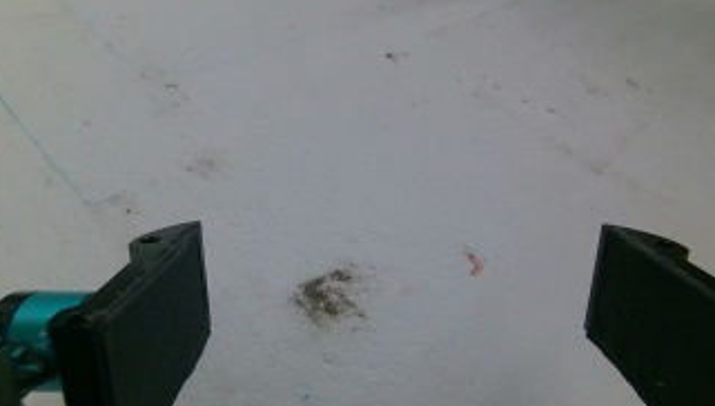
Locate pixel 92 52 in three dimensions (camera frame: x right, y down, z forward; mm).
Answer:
(-126, -72, 231)

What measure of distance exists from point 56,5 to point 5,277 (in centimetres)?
17.4

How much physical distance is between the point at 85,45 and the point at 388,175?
6.32 inches

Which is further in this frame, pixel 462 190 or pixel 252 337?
pixel 462 190

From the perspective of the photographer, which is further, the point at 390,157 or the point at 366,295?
the point at 390,157

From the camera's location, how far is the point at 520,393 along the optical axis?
5.76 inches

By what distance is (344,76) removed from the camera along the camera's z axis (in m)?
0.25

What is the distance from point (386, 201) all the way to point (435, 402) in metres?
0.08

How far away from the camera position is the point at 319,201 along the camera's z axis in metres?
0.19

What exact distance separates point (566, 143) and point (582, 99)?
0.05 meters

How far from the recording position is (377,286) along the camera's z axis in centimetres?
16.5

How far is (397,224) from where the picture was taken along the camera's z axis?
0.608 ft

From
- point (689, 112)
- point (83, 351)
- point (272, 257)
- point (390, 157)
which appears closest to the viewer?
point (83, 351)

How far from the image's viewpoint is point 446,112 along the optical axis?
0.24m

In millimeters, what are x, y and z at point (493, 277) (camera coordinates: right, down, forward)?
(49, 27, 175)

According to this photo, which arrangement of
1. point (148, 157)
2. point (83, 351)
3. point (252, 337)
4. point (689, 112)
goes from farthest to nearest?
1. point (689, 112)
2. point (148, 157)
3. point (252, 337)
4. point (83, 351)

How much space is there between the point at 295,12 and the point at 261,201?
0.508 feet

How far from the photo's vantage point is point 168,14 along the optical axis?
0.27 m

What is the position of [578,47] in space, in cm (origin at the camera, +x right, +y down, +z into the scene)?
(14.3, -10.0, 31.9)

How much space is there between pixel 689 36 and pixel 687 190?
0.20 metres

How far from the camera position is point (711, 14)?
411mm

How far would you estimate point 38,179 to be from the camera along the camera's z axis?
0.569 ft

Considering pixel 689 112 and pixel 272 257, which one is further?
pixel 689 112
